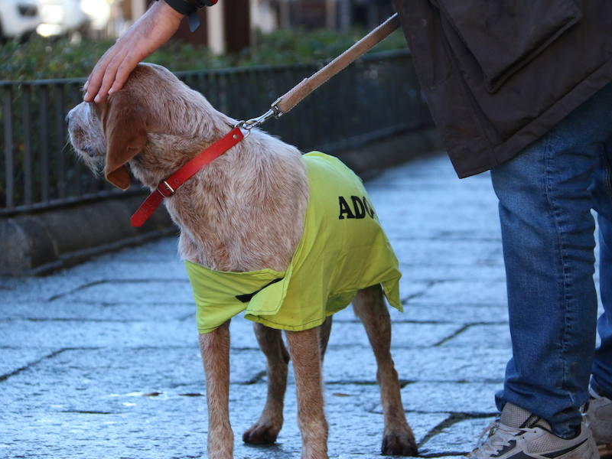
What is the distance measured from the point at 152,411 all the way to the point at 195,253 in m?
1.49

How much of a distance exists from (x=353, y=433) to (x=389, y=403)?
8.8 inches

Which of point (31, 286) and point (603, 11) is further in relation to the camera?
point (31, 286)

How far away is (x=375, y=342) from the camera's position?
708 cm

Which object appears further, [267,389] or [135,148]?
[267,389]

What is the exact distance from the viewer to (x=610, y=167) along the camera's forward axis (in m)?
6.33

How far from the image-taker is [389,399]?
701 cm

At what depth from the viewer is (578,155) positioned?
558cm

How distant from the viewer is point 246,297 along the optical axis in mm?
6113

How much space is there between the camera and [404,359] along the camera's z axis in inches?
354

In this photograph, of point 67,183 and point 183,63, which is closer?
point 67,183

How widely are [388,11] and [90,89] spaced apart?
6255cm

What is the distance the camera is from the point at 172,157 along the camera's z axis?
6.17 m

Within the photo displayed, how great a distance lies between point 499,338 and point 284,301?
372cm

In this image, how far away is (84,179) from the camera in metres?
14.1

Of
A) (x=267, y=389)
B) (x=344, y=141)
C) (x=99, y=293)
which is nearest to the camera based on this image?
(x=267, y=389)

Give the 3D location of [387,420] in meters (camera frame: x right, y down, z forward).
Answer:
(0.25, 0.60, 6.91)

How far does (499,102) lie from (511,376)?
0.82m

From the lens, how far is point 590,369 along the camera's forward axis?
5884 millimetres

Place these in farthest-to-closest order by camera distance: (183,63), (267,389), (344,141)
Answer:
1. (344,141)
2. (183,63)
3. (267,389)

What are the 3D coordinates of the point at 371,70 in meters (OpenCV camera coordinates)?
(0.67, -1.62, 22.54)

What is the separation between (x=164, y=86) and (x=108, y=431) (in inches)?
56.9

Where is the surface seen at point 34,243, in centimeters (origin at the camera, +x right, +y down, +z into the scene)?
(-152, 8, 1236)
